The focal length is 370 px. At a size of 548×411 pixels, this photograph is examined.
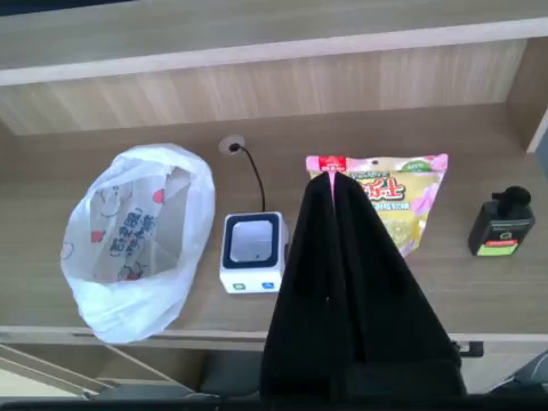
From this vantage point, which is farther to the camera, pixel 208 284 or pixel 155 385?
pixel 155 385

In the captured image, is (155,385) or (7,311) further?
(155,385)

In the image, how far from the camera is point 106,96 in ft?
2.55

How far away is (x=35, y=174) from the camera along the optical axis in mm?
817

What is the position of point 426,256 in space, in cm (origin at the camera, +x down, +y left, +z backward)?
(8.1, -24.5, -58.2)

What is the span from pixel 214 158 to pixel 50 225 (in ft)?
1.08

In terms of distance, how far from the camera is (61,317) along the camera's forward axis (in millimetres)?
608

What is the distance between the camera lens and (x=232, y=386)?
3.724ft

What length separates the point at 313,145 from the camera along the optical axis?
2.437 ft

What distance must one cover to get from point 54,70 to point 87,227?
0.26 meters

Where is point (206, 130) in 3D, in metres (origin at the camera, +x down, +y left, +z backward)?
(-0.162, 0.144, -0.815)

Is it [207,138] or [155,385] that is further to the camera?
[155,385]

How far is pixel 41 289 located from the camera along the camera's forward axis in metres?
0.64

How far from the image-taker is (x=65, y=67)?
22.48 inches

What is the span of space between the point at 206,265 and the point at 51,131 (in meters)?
0.54

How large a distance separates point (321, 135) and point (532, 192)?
0.40m

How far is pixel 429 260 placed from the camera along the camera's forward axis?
1.896 ft
